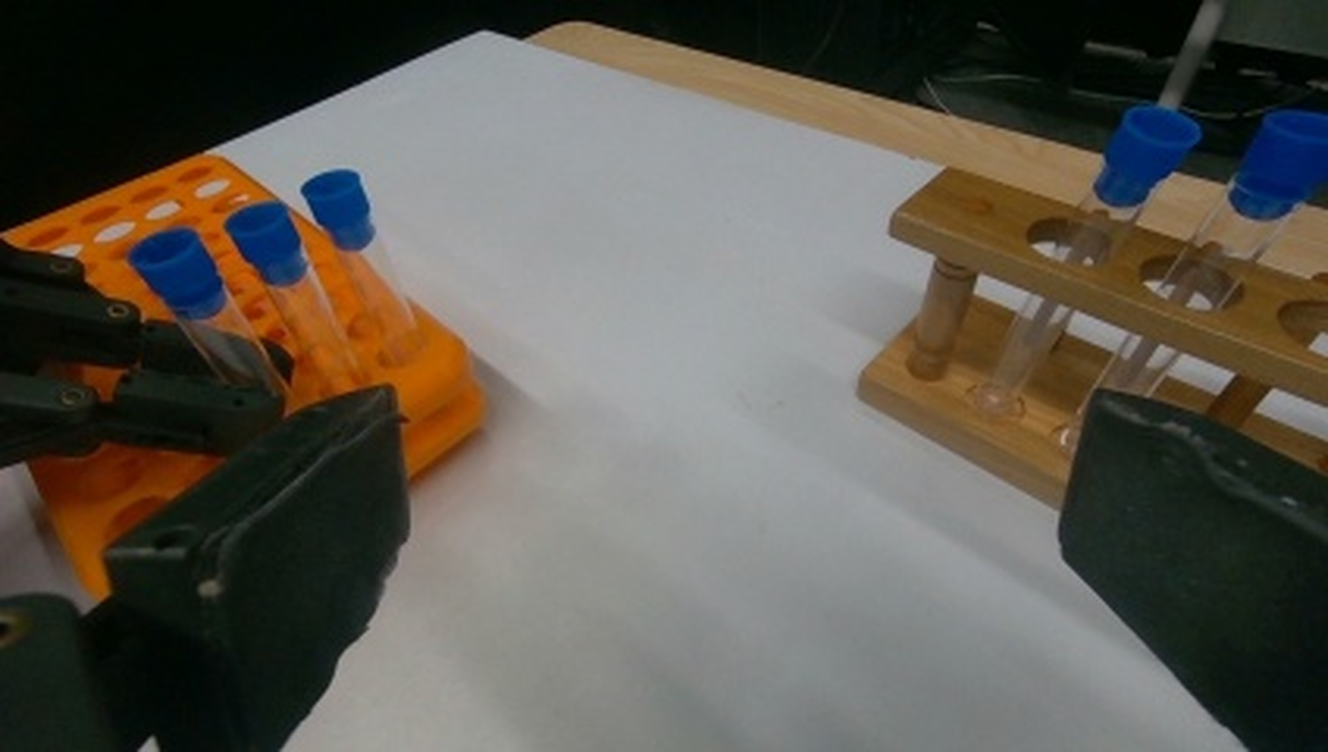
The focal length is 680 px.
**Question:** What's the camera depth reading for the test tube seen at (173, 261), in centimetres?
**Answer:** 16.3

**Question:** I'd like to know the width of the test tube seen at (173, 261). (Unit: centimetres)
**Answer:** 1.4

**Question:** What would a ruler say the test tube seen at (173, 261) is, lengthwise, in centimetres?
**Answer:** 5.1

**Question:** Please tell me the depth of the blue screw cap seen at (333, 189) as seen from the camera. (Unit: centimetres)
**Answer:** 19.1

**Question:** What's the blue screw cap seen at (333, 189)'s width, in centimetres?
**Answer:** 1.4

